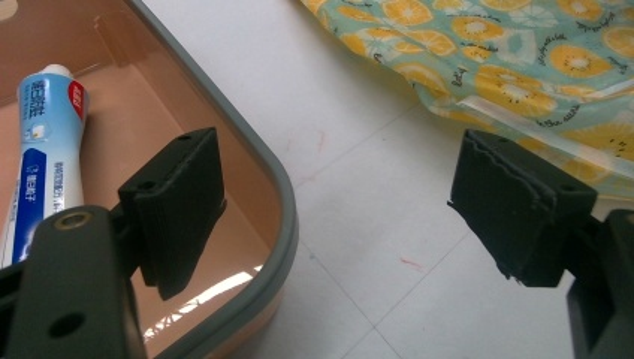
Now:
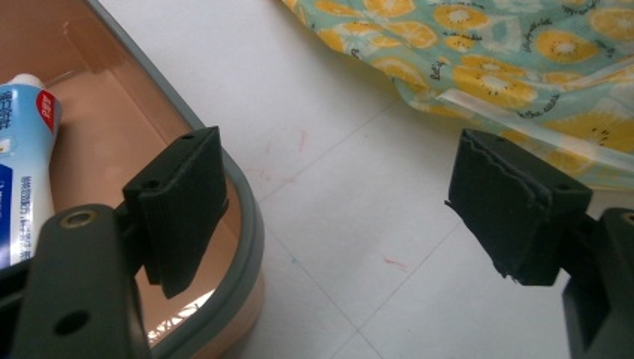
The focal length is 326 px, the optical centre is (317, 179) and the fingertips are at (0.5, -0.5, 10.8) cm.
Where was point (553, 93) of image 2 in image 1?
[573, 103]
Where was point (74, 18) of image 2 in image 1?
[105, 13]
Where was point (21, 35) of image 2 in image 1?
[54, 27]
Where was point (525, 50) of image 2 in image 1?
[540, 63]
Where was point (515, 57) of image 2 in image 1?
[529, 69]
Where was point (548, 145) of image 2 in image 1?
[565, 154]
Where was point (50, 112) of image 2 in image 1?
[80, 102]
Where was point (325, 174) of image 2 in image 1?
[343, 174]
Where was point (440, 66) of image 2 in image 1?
[462, 73]
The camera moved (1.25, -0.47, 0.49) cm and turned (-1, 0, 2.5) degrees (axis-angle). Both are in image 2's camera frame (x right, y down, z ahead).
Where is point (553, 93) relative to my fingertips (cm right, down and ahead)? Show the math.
In image 1: (573, 103)
Lens distortion: small
With the camera's turn undone = (573, 103) rotated by (1, 0, -2.5) degrees = (570, 86)
Shift in x = 570 − 553 = 17 px
Pixels from centre = 570 − 317 = 253 px
Depth = (focal length × move right − pixels from centre × move ahead) ÷ shift = (326 × 1.25 − 253 × 0.49) ÷ 17 = (407.5 − 123.97) ÷ 17 = 283.53 ÷ 17 = 16.7 cm
Right of the camera ≈ 12.3 cm
Down from the camera ≈ -4.5 cm
Offset = (right, down, depth) − fingertips = (12.3, -4.5, 16.7) − (0.5, -0.5, 10.8) = (11.8, -4.0, 5.9) cm
Between the fingers? no
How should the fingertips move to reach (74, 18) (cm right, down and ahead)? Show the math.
In image 1: (105, 13)
Lens distortion: small
With the camera's turn undone = (105, 13) rotated by (1, 0, -2.5) degrees = (96, 15)
Shift in x = 96 − 74 = 22 px
Pixels from centre = 96 − 317 = -221 px
Depth = (focal length × move right − pixels from centre × move ahead) ÷ shift = (326 × 1.25 − (-221) × 0.49) ÷ 22 = (407.5 − (-108.29)) ÷ 22 = 515.79 ÷ 22 = 23.4 cm
Right of the camera ≈ -17.7 cm
Down from the camera ≈ -11.7 cm
Offset = (right, down, depth) − fingertips = (-17.7, -11.7, 23.4) − (0.5, -0.5, 10.8) = (-18.2, -11.2, 12.6) cm
Between the fingers? no
